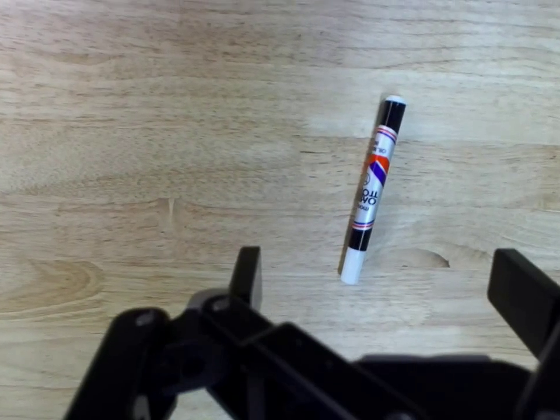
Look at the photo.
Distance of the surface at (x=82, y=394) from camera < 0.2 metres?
yes
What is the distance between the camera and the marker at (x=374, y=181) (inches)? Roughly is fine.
13 inches from the camera.
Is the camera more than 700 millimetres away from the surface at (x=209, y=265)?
no
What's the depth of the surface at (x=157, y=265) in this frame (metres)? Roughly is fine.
Depth: 0.34 metres.
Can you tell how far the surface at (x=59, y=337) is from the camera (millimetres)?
Roughly 352 millimetres.
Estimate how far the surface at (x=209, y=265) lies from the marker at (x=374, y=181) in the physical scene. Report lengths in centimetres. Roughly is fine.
roughly 14 centimetres
